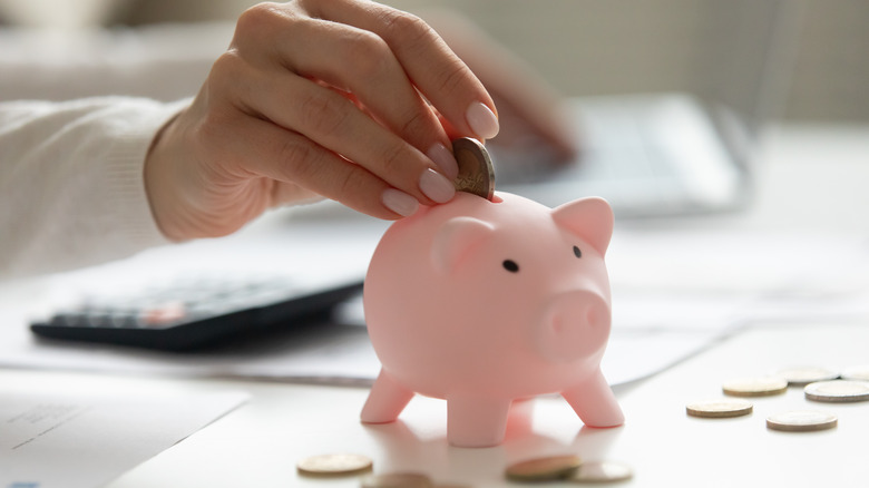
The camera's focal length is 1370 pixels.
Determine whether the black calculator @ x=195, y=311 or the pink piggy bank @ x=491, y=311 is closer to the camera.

The pink piggy bank.

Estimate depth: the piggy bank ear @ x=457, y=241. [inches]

17.4 inches.

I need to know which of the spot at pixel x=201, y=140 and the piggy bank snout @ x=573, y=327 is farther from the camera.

The spot at pixel x=201, y=140.

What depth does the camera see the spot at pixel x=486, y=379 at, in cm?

44.9 centimetres.

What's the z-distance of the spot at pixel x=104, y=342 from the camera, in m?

0.626 metres.

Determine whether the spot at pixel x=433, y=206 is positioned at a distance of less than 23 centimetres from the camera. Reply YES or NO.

NO.

